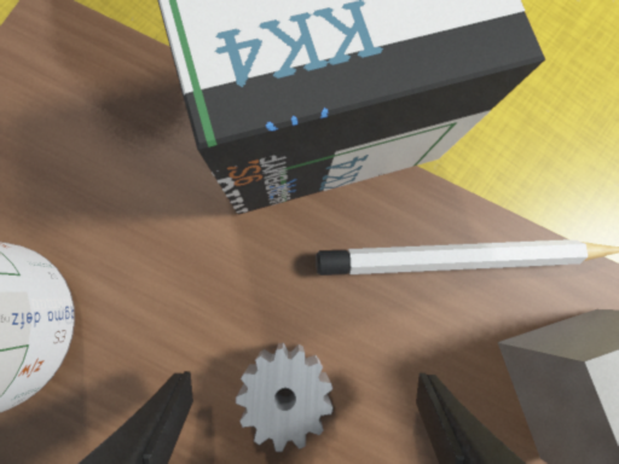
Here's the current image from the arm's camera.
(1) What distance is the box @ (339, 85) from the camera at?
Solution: 7.7 cm.
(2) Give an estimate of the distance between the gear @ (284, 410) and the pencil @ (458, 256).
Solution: 7.4 cm.
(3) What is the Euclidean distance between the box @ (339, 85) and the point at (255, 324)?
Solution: 8.3 cm.
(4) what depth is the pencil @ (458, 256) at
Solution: 12.6 cm.
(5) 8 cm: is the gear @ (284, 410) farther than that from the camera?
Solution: Yes.
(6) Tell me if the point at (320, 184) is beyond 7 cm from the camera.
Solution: Yes.
